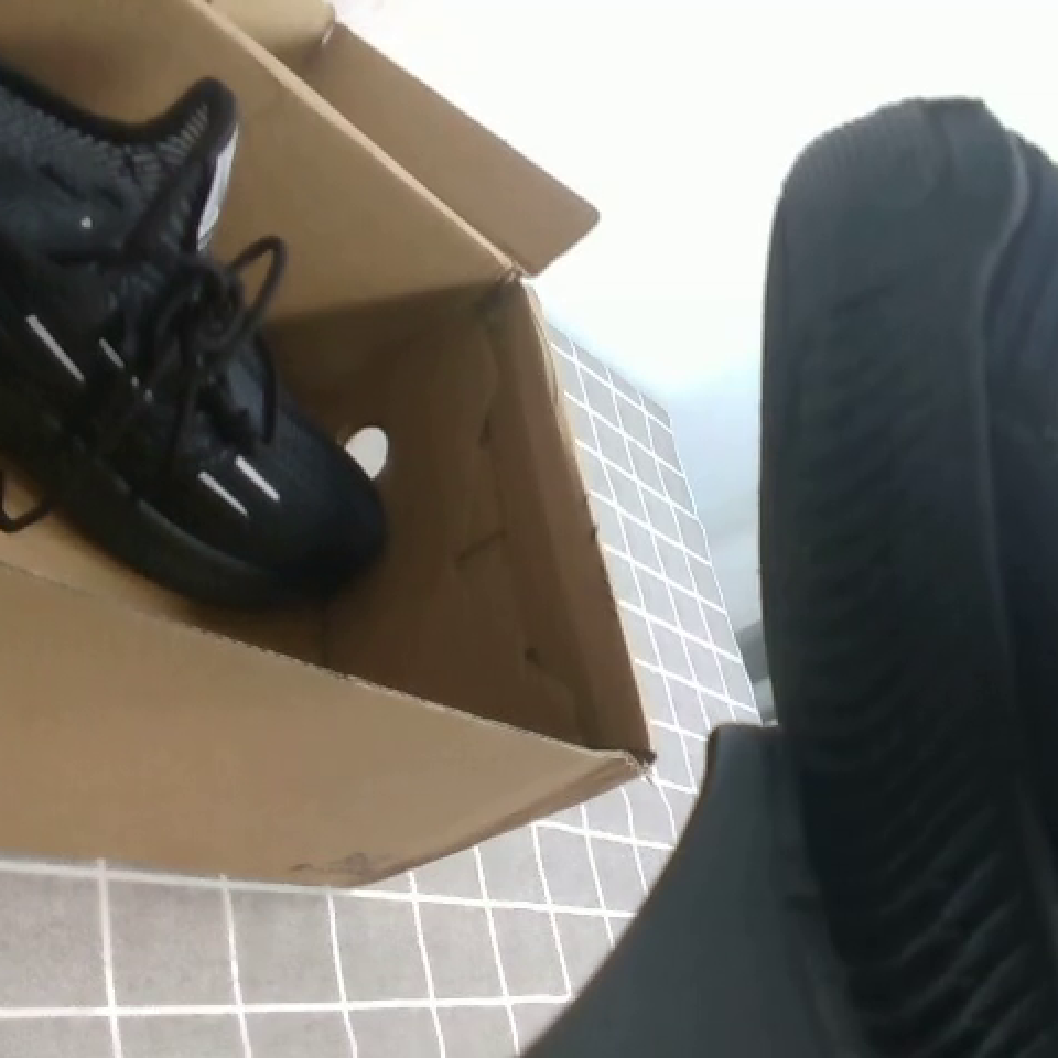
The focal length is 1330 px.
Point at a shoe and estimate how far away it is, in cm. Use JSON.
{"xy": [109, 353], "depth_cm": 36.8}
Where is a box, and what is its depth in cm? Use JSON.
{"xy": [338, 743], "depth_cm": 34.3}
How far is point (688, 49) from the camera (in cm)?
73.6
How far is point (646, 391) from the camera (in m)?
1.019
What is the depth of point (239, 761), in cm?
33.9
